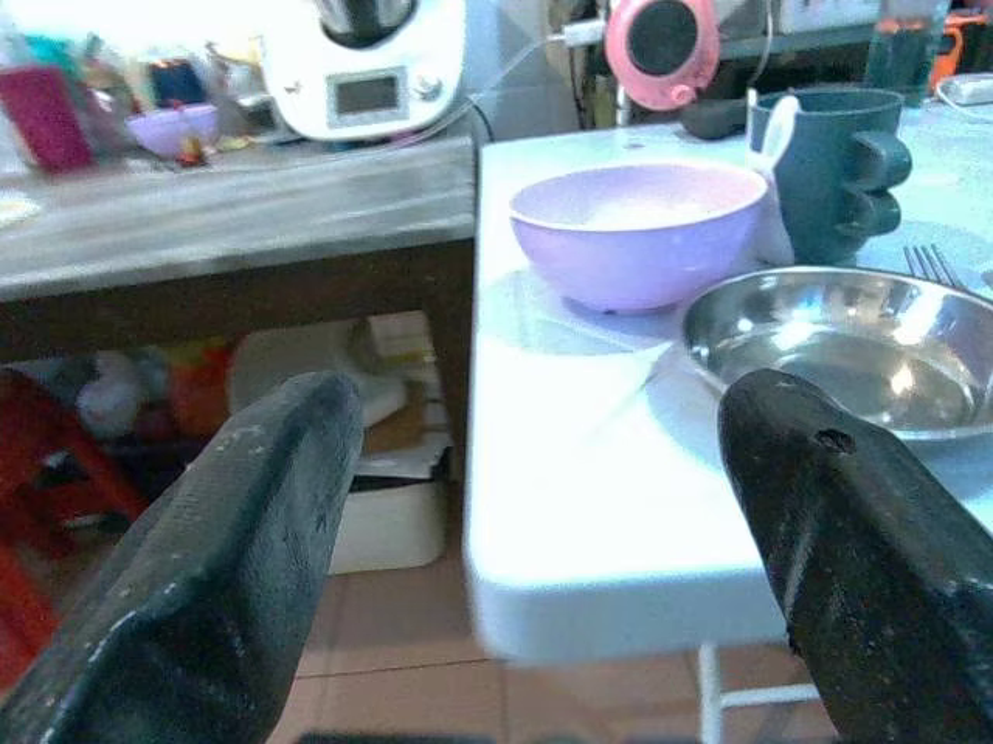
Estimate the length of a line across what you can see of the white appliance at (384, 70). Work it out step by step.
Physical span ≈ 28.4 cm
Edges: (262, 70), (461, 70)
Apparent span = 461 - 262 = 199 px
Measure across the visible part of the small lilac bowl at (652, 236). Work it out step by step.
Physical span ≈ 11.9 cm
Edges: (523, 248), (755, 227)
Apparent span = √((755 - 523)² + (248 - 227)²) = 233 px
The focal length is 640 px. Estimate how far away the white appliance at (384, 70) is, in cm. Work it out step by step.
Distance from the camera = focal length · physical span / apparent span = 640 · 28.4 / 199 = 91.3 cm
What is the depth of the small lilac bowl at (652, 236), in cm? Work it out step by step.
Distance from the camera = focal length · physical span / apparent span = 640 · 11.9 / 233 = 32.7 cm
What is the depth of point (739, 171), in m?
0.361
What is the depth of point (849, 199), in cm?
33.6
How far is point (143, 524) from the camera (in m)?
0.063
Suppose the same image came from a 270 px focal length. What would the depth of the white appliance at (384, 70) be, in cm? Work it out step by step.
Distance from the camera = focal length · physical span / apparent span = 270 · 28.4 / 199 = 38.5 cm
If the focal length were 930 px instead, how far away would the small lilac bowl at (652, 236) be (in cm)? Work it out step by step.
Distance from the camera = focal length · physical span / apparent span = 930 · 11.9 / 233 = 47.5 cm
